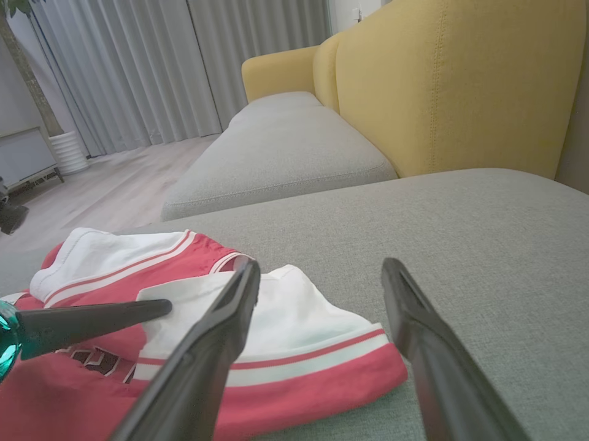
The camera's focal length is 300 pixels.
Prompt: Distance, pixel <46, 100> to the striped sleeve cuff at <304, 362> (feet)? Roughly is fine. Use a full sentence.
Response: The actual distance between pixel <46, 100> and the striped sleeve cuff at <304, 362> is close to 13 feet.

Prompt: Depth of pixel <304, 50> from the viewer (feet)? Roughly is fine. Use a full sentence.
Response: The camera sees pixel <304, 50> at a depth of 9 feet.

